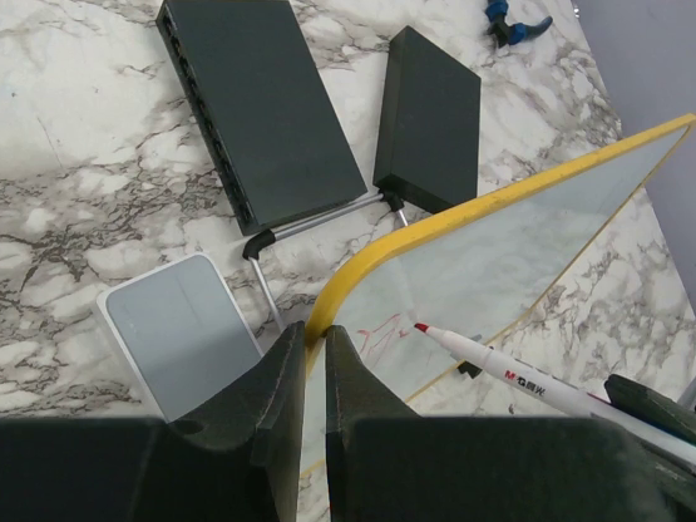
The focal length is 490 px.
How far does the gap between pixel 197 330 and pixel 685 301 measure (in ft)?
2.375

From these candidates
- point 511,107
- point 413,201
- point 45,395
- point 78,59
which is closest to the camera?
point 45,395

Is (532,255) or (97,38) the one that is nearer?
(532,255)

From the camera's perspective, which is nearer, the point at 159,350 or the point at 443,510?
the point at 443,510

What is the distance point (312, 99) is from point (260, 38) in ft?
0.182

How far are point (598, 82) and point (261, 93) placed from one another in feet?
1.924

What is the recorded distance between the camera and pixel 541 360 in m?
0.486

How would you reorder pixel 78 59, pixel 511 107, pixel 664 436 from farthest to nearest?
pixel 511 107 > pixel 78 59 > pixel 664 436

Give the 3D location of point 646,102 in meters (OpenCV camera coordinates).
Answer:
(0.434, -0.231, 0.723)

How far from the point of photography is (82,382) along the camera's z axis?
0.256 metres

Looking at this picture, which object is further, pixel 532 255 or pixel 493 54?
pixel 493 54

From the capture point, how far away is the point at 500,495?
0.099ft

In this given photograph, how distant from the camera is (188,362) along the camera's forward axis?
0.271 meters

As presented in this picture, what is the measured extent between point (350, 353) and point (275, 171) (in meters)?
0.235

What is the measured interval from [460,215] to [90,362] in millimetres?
216

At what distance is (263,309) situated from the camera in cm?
32.7

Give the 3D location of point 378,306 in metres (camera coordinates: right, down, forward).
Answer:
(0.010, 0.016, 0.166)

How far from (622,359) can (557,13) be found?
47.7 centimetres

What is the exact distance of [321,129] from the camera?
14.32 inches

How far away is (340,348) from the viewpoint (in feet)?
0.396

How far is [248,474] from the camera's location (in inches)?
2.58

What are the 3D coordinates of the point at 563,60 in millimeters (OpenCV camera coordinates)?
(290, -269, 669)

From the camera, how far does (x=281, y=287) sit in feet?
1.112
